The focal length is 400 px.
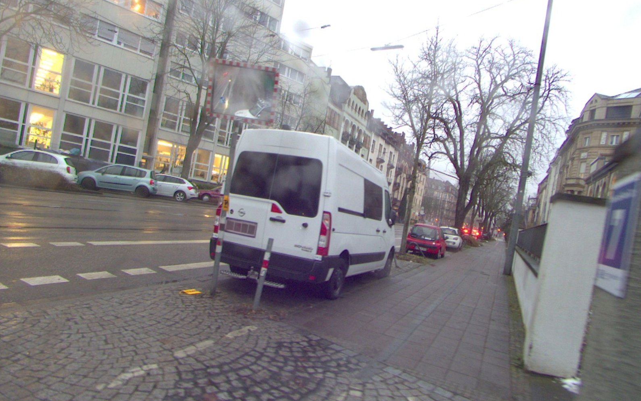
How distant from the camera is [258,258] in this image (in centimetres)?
580

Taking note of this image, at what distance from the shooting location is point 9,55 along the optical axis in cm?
2916

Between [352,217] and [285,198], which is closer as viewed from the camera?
[285,198]

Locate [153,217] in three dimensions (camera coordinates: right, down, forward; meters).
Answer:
(-5.49, 0.55, 13.17)

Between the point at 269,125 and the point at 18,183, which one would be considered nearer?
the point at 269,125

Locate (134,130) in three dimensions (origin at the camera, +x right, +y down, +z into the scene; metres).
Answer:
(-14.17, -5.15, 30.66)

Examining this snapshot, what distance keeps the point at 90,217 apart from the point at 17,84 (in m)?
22.1

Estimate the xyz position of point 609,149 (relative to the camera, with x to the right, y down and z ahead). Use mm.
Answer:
(33316, -5651, 45634)

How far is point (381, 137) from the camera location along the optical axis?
7978 centimetres

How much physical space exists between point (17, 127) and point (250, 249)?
2818 centimetres

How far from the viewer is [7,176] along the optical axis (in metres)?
15.7

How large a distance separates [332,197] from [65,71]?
29.3m

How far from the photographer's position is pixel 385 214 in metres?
8.77

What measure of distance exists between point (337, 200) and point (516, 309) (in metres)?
4.75

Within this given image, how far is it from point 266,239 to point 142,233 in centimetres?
530

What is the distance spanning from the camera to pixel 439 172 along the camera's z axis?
3491 centimetres

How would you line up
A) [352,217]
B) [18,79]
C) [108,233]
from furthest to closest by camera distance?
[18,79] > [108,233] > [352,217]

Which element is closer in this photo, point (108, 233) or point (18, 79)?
point (108, 233)

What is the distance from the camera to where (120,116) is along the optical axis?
1177 inches

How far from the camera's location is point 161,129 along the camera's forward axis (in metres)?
35.5

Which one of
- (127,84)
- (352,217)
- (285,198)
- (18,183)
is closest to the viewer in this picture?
(285,198)

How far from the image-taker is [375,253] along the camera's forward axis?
8.13m

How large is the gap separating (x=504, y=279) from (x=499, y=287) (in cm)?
245
